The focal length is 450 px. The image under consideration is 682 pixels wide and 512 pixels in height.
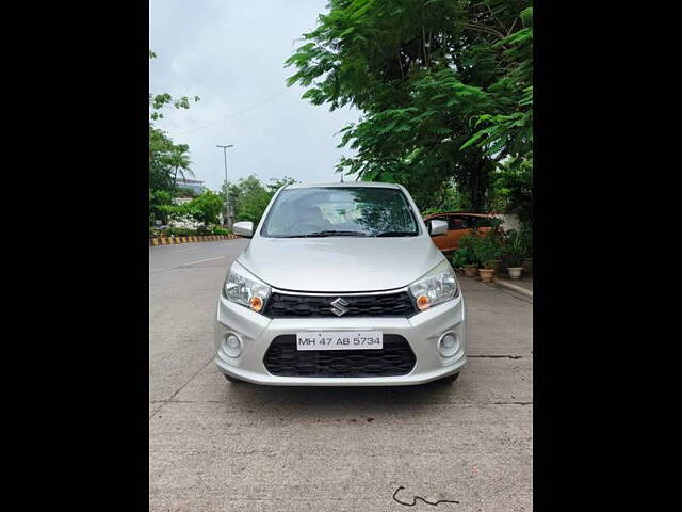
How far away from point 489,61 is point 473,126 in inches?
55.4

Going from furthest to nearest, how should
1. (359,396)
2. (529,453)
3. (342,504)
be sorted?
(359,396)
(529,453)
(342,504)

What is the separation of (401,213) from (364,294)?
1407 millimetres

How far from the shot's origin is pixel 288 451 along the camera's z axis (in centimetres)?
239

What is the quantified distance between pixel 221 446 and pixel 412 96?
23.4 ft

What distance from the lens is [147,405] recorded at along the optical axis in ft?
3.38

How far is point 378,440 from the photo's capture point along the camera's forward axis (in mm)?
2500

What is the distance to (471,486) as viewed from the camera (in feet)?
6.80

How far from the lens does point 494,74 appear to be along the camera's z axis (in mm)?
7809

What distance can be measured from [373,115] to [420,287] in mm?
6274

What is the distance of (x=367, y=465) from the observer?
2.25 m

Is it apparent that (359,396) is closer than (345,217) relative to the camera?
Yes

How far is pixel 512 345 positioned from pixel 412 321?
2182 millimetres

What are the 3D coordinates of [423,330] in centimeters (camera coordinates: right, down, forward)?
(49, 44, 266)

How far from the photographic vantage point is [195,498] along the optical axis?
6.64 ft

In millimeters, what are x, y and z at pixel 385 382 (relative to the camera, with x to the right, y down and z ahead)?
(258, 735, 2623)

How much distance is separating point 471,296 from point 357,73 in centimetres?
440

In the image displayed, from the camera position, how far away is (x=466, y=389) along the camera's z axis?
3.21m

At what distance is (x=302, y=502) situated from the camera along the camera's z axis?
1.97 metres

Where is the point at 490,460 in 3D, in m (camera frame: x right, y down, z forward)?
(0.76, 1.04, 2.29)

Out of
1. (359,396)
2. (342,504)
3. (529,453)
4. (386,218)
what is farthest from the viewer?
(386,218)

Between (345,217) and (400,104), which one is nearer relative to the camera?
(345,217)

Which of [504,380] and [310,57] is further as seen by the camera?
[310,57]
